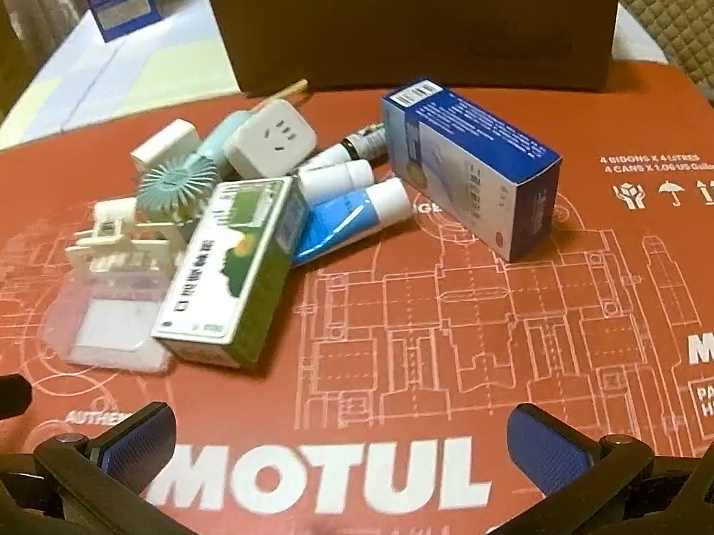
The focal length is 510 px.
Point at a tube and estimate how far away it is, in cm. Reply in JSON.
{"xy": [348, 218], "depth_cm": 30.8}
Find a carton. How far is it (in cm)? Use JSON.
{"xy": [223, 298], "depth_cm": 26.7}
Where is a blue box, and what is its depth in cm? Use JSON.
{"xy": [485, 171], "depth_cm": 26.2}
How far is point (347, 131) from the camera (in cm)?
40.0
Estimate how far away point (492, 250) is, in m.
0.303
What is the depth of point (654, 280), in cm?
26.8
